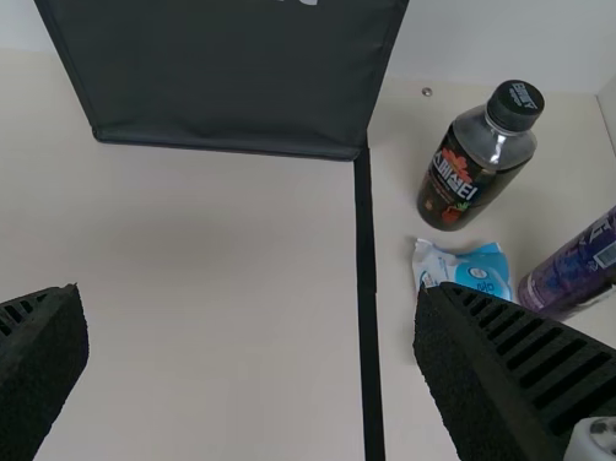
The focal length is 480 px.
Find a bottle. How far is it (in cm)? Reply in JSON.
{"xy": [487, 145], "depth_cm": 40.1}
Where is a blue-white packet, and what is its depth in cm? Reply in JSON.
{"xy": [479, 270], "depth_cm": 42.6}
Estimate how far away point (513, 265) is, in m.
0.499
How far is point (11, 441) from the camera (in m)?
0.081
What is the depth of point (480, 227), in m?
0.515
